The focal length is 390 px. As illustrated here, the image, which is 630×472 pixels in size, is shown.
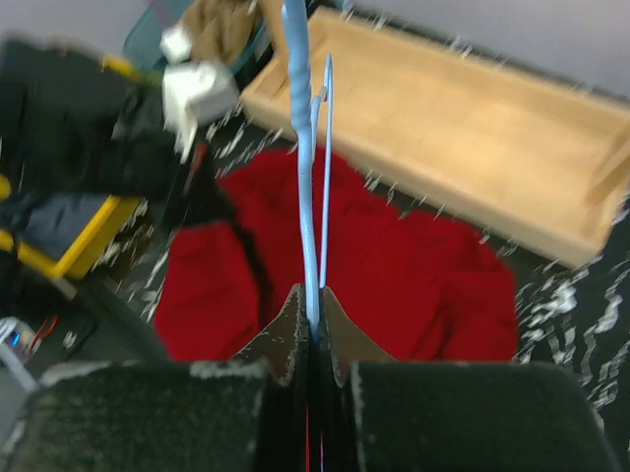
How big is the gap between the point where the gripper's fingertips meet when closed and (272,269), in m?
0.38

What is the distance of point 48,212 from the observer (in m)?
0.63

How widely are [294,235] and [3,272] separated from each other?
1.221ft

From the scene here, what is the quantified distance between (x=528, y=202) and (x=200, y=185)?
0.45 m

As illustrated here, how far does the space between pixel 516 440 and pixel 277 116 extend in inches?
24.94

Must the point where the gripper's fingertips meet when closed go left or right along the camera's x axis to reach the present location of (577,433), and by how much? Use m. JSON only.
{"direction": "right", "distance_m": 0.022}

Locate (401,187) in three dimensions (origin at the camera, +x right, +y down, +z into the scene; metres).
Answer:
(0.125, -0.080, 0.585)

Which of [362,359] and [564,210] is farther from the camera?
[564,210]

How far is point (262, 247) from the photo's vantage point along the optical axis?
20.91 inches

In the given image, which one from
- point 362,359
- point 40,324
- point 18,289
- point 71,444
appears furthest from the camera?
point 40,324

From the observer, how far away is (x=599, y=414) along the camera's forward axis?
1.423 ft

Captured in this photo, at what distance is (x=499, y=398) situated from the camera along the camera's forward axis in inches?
1.24

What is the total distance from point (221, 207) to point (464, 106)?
0.44 m

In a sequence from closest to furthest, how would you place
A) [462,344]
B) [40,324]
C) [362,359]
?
1. [362,359]
2. [462,344]
3. [40,324]

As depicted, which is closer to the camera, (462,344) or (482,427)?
(482,427)

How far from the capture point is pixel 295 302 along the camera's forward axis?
0.12 metres

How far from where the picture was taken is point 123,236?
2.032ft

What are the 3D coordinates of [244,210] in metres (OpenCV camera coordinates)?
(-0.104, -0.041, 0.540)

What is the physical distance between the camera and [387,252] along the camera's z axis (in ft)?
1.64

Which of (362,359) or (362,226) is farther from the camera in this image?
(362,226)

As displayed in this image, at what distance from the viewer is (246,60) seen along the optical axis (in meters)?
0.64

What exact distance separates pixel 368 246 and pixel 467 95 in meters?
0.33

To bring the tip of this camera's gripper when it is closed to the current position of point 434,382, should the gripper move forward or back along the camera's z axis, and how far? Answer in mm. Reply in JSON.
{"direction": "back", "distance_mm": 117}

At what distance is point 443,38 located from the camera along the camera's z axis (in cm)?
69.9

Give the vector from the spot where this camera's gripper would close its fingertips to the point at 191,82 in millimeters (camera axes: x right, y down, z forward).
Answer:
(-97, -142, 146)

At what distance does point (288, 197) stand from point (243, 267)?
12.1 cm

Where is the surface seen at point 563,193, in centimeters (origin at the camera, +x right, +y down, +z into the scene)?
(34.8, -6.7, 54.3)
